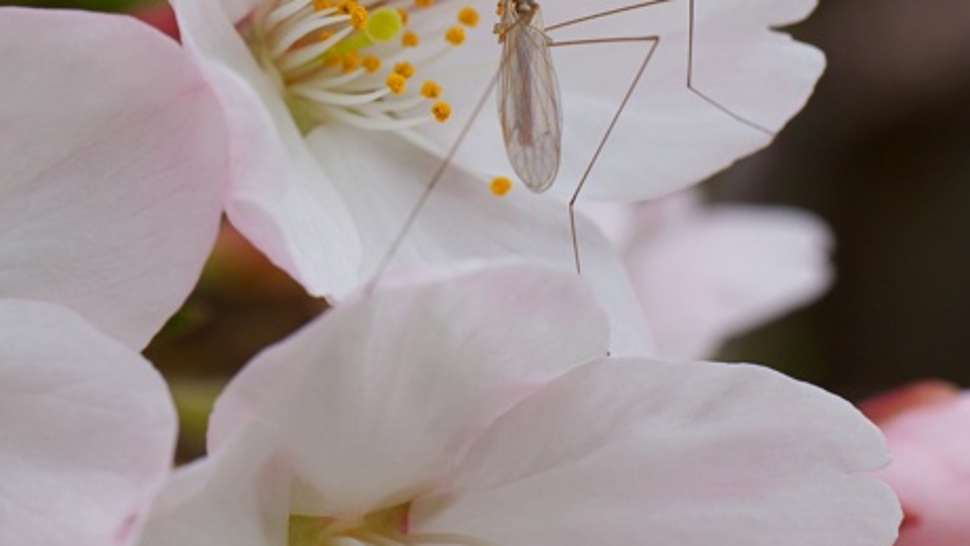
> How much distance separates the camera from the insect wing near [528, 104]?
132 mm.
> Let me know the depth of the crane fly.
137 mm.
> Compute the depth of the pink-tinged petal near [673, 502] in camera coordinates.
122 mm.
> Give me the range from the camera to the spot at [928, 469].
135 mm.
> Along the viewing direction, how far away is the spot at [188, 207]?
119 mm.
